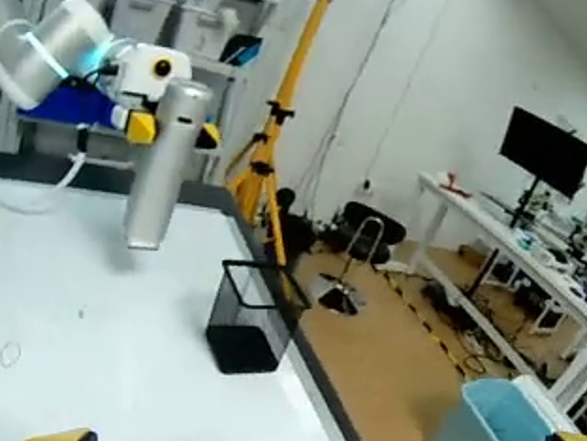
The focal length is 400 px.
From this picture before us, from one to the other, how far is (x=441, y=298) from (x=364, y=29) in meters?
1.962

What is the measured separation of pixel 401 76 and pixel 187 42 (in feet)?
5.274

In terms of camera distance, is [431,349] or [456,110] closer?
[431,349]

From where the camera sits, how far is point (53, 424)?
0.256 meters

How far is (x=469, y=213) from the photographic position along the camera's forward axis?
2.106 m

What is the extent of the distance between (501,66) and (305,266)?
242.2 centimetres

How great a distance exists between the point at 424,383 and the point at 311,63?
200.1 cm

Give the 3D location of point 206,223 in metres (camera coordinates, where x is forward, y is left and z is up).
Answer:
(0.684, 0.153, -0.003)

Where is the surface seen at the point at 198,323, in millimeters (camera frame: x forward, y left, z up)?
(449, 114, -119)

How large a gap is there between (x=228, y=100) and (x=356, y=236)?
3.492 ft

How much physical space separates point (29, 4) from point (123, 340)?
1.810m

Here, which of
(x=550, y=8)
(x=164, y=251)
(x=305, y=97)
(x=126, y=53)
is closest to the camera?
(x=126, y=53)

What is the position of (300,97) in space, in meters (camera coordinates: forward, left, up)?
(2.506, -0.034, 0.806)

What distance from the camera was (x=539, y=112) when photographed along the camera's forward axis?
3302 mm

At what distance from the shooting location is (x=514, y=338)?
2.493 meters

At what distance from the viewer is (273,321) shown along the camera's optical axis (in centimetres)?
39.8

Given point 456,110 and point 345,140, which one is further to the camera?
point 456,110

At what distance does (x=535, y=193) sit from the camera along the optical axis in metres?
2.866

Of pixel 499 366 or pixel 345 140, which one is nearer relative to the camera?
pixel 499 366

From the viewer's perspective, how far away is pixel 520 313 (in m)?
2.979

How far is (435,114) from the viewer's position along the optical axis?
115.01 inches

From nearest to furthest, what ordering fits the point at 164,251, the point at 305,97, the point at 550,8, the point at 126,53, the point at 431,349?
the point at 126,53 → the point at 164,251 → the point at 431,349 → the point at 305,97 → the point at 550,8

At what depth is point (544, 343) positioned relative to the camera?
8.845 feet
